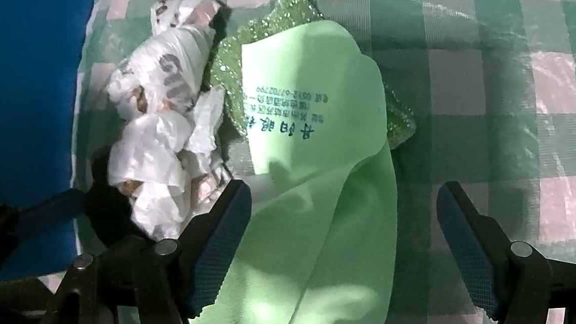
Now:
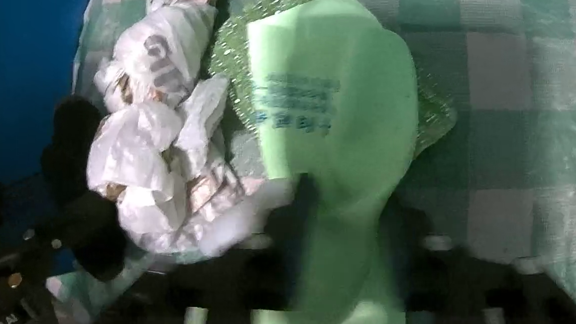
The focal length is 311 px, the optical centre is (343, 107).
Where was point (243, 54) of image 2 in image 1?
[237, 70]
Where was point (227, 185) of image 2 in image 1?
[223, 183]
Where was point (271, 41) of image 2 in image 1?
[261, 59]
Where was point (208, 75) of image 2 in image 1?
[207, 87]
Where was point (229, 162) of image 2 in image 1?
[225, 163]
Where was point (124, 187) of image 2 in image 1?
[141, 183]
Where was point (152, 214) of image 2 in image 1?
[166, 206]
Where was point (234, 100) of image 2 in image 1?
[229, 109]
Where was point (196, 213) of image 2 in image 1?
[197, 206]
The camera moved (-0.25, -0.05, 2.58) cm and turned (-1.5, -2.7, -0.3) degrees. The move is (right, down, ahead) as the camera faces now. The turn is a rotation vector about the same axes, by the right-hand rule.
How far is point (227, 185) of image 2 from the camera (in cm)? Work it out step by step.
Same point in image 1: (223, 183)
Lens distortion: too large to triangulate
Estimated depth ≈ 13.7 cm
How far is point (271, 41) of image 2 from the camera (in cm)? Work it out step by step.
Same point in image 1: (261, 59)
Lens distortion: small
Corrected for the turn = (261, 59) rotated by (1.5, 2.7, 0.3) degrees = (276, 51)
Shift in y = 51 − 41 = 10 px
Pixels from centre = 51 − 107 = -56 px
Depth = (focal length × move down − pixels from centre × move ahead) ÷ shift = (311 × (-0.05) − (-56) × 2.58) ÷ 10 = (-15.55 − (-144.48)) ÷ 10 = 128.93 ÷ 10 = 12.9 cm
